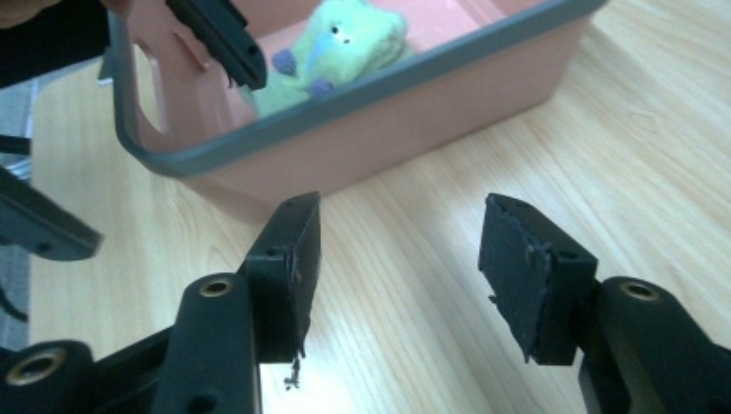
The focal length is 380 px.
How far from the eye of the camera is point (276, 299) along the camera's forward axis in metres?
0.073

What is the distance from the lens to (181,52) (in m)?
0.293

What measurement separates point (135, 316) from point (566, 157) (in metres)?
0.284

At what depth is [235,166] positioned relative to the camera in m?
0.181

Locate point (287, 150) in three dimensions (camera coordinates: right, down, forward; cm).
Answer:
(-3.9, -2.8, 18.7)

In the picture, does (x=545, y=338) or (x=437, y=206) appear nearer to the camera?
(x=545, y=338)

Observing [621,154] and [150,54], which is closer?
[621,154]

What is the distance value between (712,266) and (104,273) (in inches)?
13.99

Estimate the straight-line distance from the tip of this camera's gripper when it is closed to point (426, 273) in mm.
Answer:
108

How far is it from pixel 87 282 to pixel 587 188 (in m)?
0.321

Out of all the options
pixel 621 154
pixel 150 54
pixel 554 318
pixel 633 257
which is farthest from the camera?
pixel 150 54

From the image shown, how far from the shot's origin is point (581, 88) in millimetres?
252

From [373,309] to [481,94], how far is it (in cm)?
13.6

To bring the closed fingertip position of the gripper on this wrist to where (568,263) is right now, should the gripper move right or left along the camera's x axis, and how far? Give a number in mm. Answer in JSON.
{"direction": "right", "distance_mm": 30}

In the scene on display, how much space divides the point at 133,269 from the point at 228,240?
0.067 meters

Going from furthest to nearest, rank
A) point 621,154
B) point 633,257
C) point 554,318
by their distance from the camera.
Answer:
point 621,154
point 633,257
point 554,318

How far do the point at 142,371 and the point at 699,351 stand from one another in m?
0.087

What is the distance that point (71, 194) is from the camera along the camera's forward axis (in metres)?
0.283

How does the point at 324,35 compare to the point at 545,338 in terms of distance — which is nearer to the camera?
the point at 545,338

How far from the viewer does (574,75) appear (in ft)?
0.846

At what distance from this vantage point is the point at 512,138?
24.3cm

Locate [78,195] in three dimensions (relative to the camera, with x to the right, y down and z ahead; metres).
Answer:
(-0.217, -0.008, 0.281)

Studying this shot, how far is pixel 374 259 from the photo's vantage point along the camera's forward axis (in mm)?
221

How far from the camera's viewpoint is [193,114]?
0.902 feet

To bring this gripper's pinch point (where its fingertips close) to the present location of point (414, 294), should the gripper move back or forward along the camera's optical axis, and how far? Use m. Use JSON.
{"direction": "forward", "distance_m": 0.096}

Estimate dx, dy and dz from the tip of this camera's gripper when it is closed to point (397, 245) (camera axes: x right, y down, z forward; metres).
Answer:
(0.010, 0.017, 0.110)

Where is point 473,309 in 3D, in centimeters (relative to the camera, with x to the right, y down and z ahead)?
(5.8, 5.5, 19.9)
